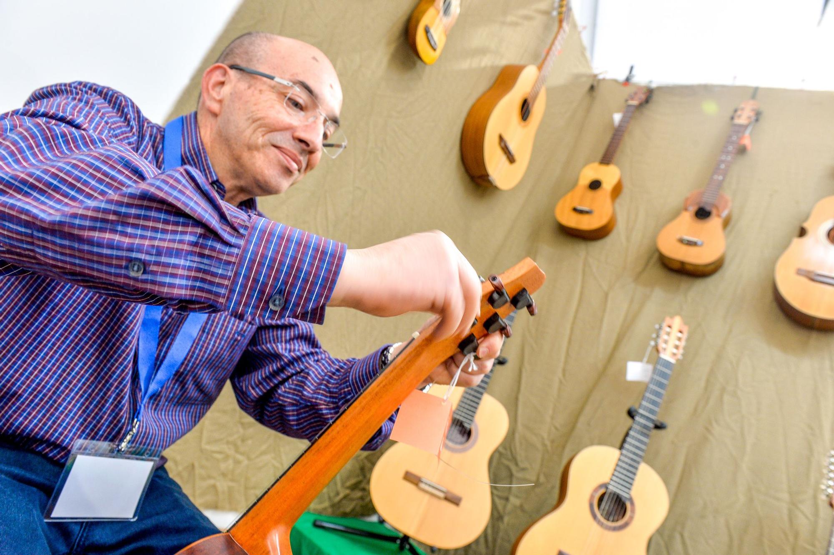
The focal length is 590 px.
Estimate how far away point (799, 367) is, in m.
1.77
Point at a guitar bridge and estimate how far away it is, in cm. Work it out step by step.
Position in the image: (432, 488)
Edge pixels: (403, 474), (459, 502)
Size in the image = √((459 − 403)² + (502 − 474)²) = 63 px
True size ≈ 16.8 cm
Depth = focal length × true size ÷ size in the image = 590 × 16.8 ÷ 63 = 157.3 cm
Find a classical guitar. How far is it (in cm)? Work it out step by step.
Position in the image: (447, 483)
Edge pixels: (407, 534), (513, 312)
Size in the image = √((513 − 407)² + (534 − 312)²) = 246 px
True size ≈ 67.4 cm
Depth = focal length × true size ÷ size in the image = 590 × 67.4 ÷ 246 = 161.7 cm
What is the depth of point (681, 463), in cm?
176.6
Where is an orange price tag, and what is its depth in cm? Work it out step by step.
Position in the image: (423, 422)
Edge pixels: (413, 446), (433, 395)
Size in the image = √((433 − 413)² + (446 − 395)²) = 55 px
True size ≈ 6.5 cm
Depth = focal length × true size ÷ size in the image = 590 × 6.5 ÷ 55 = 69.7 cm
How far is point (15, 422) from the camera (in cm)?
75.8
